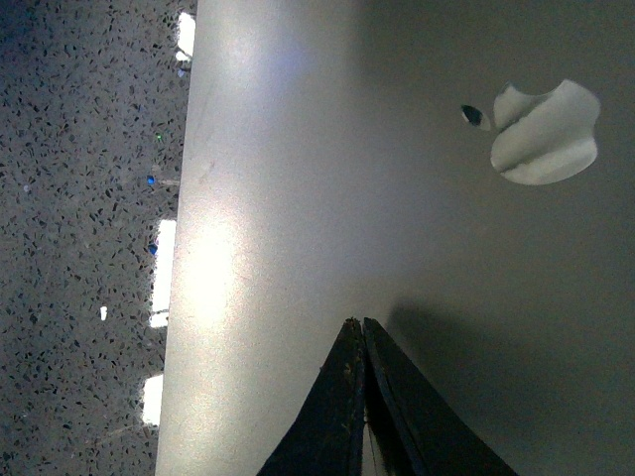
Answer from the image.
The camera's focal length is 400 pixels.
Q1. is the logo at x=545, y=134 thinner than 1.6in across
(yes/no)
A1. yes

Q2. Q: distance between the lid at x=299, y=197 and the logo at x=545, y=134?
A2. My estimate is 7.0cm.

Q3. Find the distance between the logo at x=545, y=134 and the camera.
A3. Estimated at 10.7cm.

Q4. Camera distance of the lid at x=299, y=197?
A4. 11.5cm or so.

